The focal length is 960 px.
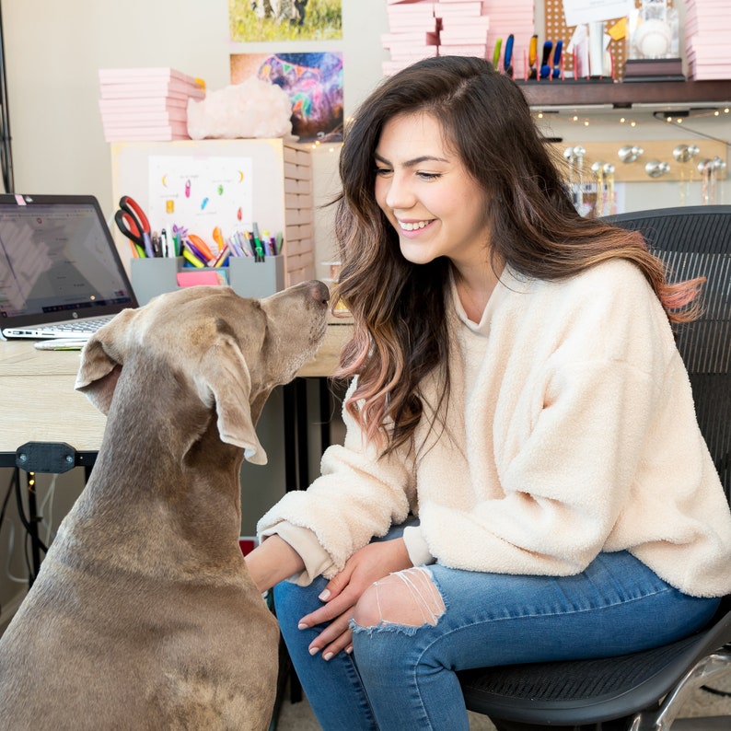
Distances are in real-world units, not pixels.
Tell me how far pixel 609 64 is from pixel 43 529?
5.96ft

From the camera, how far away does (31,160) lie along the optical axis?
2453mm

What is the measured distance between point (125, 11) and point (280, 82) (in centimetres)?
43

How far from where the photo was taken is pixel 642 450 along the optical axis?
3.98 feet

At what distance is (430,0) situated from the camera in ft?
6.83

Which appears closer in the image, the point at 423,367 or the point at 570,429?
the point at 570,429

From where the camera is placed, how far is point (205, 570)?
110 cm

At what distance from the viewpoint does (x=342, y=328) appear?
5.83 feet

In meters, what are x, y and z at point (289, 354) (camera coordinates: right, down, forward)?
(-0.10, -0.01, 1.23)

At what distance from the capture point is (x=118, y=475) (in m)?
1.07

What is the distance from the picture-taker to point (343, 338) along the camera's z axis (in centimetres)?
173

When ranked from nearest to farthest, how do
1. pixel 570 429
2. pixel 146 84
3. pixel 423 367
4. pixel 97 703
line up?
pixel 97 703
pixel 570 429
pixel 423 367
pixel 146 84

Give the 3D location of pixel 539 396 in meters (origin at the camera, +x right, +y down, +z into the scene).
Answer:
(0.22, 0.04, 1.20)

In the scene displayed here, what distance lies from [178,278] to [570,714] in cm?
129

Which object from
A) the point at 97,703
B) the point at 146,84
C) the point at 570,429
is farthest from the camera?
the point at 146,84

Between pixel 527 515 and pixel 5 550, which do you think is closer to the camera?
pixel 527 515

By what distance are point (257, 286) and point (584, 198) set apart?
2.83 feet

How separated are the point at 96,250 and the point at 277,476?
2.87ft

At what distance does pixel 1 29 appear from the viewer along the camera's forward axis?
232cm

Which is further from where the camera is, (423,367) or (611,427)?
(423,367)

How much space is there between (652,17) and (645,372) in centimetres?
126

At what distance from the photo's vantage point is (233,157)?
214 cm

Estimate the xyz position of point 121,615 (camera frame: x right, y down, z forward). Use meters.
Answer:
(-0.26, 0.27, 1.02)
